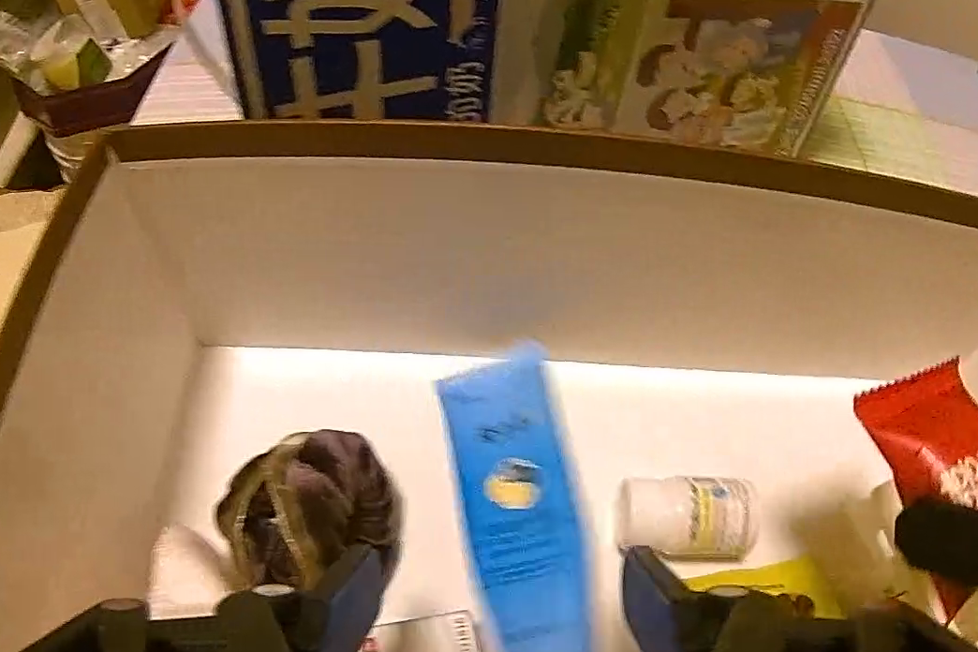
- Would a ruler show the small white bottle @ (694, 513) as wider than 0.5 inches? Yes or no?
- yes
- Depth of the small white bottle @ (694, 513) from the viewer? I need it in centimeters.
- The small white bottle @ (694, 513) sits about 22.5 centimeters away.
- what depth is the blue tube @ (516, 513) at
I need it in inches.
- Approximately 9.4 inches.
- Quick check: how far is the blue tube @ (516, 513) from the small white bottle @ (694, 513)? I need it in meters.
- About 0.061 meters apart.
